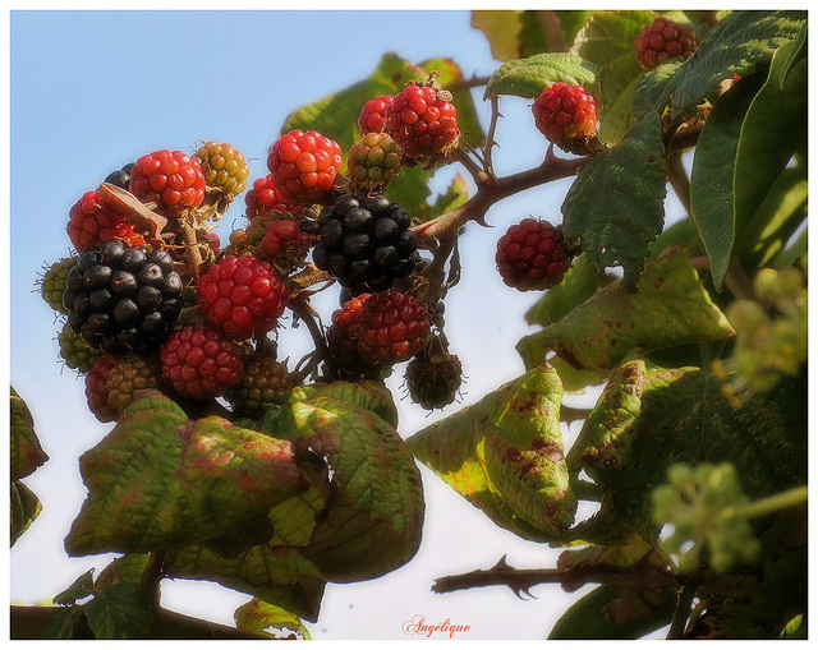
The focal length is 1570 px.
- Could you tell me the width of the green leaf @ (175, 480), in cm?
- 3.5 centimetres
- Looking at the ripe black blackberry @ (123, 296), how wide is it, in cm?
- 2.0 centimetres
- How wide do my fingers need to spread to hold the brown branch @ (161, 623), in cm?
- 0.5 centimetres
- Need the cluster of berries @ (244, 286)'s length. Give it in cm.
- 8.1 centimetres
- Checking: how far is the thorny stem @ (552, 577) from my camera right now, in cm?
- 31.3 centimetres
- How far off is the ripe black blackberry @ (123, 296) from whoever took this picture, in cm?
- 28.1 centimetres
